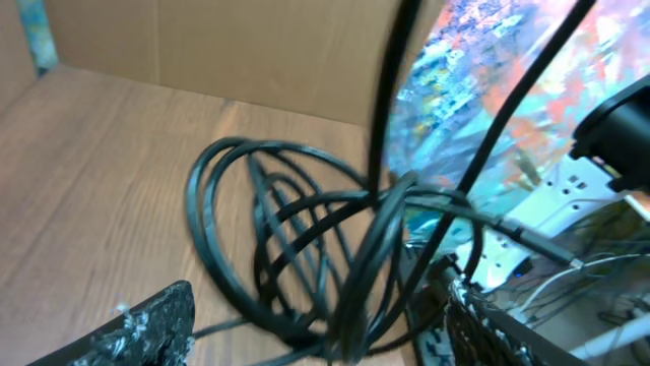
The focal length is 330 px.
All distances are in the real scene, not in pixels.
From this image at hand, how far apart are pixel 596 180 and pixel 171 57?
827 millimetres

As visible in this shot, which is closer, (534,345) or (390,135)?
(534,345)

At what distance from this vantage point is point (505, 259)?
0.394m

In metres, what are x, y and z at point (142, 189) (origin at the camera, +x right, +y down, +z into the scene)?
(-0.327, 0.011, 0.586)

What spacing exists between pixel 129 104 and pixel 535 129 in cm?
113.4

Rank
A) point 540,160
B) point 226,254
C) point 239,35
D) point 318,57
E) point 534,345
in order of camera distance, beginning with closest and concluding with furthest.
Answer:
point 534,345 → point 226,254 → point 239,35 → point 318,57 → point 540,160

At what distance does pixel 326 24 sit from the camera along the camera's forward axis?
0.747 m

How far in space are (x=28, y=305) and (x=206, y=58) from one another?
586mm

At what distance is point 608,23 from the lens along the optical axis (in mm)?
805

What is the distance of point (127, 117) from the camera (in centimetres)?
70.2

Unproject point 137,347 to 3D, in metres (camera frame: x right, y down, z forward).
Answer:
(-0.039, 0.034, 0.068)

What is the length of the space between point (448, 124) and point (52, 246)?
0.965m

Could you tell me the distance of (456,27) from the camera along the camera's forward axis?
0.795 meters

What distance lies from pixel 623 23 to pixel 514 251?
31.80 inches

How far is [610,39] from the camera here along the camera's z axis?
833mm

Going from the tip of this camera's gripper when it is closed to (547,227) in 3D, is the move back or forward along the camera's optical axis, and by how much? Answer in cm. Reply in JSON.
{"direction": "forward", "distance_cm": 27.3}

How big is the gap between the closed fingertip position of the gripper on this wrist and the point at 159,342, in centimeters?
4.2

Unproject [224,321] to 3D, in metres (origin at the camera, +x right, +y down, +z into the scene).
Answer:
(-0.145, 0.199, 0.473)

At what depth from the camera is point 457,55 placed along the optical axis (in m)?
0.844

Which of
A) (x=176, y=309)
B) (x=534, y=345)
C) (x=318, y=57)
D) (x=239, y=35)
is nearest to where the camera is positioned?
(x=534, y=345)

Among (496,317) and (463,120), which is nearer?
(496,317)

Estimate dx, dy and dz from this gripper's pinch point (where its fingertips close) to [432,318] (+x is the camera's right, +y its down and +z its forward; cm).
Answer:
(15.9, 16.7, 39.3)

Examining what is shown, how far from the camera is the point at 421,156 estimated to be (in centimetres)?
107.9

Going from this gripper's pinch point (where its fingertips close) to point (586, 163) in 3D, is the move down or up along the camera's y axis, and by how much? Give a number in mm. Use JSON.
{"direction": "up", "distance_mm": 55}

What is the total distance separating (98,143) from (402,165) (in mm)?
840

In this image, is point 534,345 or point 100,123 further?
point 100,123

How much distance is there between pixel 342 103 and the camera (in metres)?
0.897
